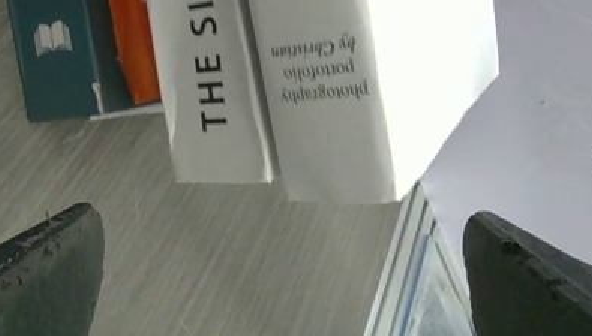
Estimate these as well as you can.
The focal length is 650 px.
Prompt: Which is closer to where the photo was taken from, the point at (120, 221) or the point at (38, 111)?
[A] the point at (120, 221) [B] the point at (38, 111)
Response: [B]

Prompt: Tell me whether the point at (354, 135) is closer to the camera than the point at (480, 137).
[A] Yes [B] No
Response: [A]

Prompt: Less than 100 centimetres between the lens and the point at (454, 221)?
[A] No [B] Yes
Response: [B]

